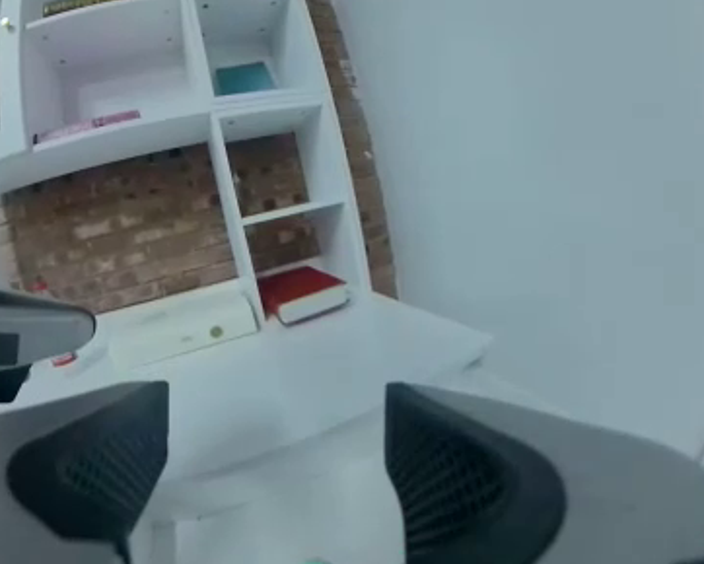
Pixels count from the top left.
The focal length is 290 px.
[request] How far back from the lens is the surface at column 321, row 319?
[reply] I'd say 65.3 centimeters.
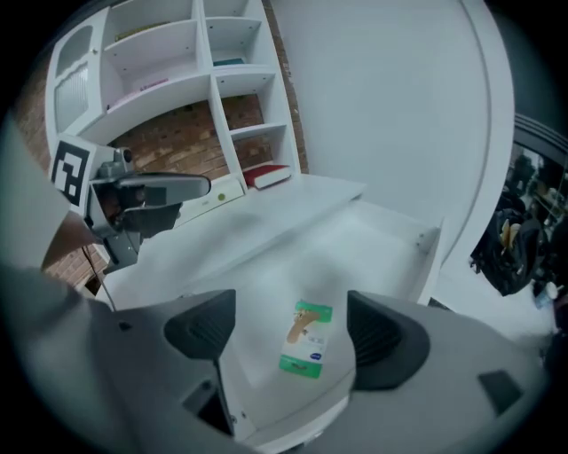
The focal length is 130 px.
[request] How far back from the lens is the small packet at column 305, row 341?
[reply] I'd say 18.4 centimeters.
